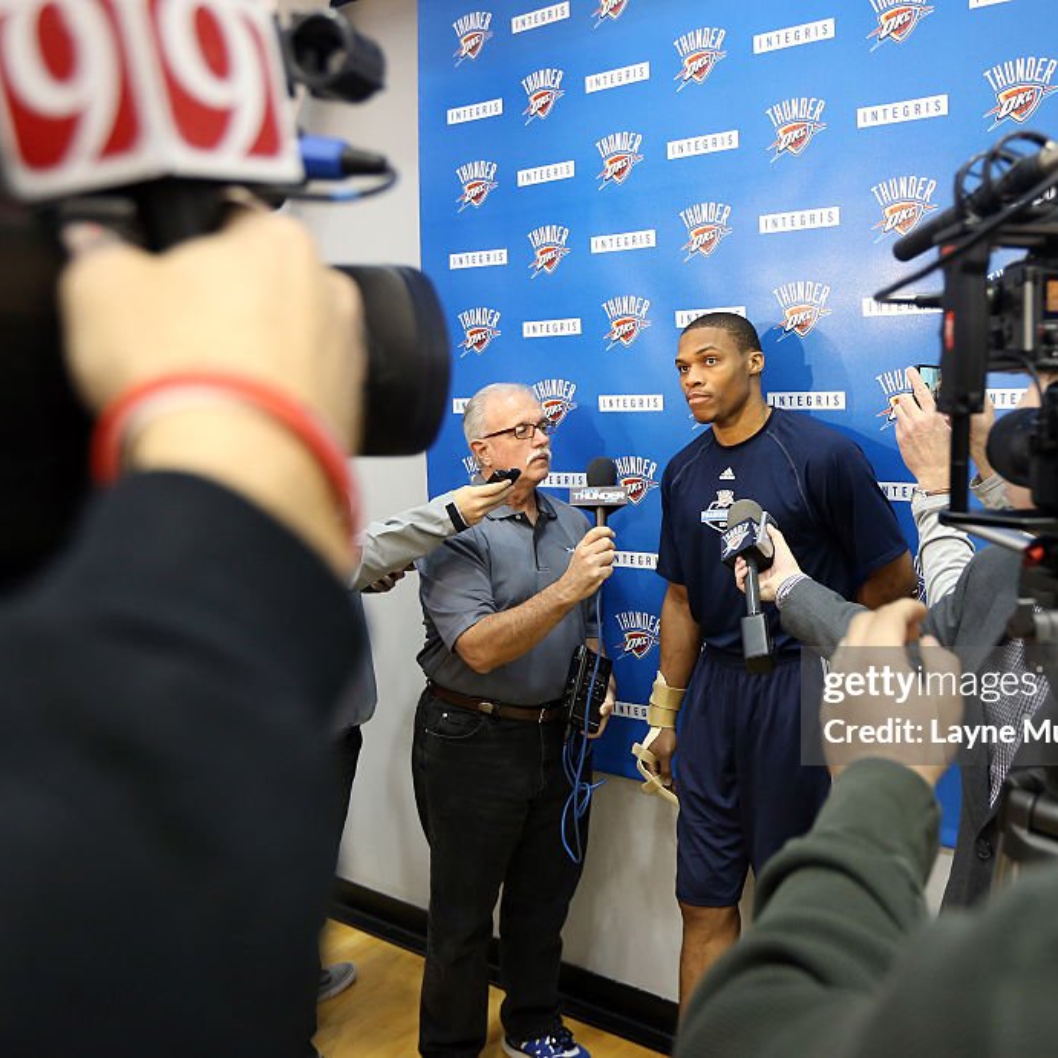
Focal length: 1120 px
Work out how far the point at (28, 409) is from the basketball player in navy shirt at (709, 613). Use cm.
around 192.3 cm
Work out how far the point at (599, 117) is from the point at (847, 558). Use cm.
around 120.0 cm
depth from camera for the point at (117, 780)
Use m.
around 0.445 m
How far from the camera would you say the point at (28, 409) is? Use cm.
around 54.7 cm
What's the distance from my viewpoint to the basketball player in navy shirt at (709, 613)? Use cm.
around 240.5 cm
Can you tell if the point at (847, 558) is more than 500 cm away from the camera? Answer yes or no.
no
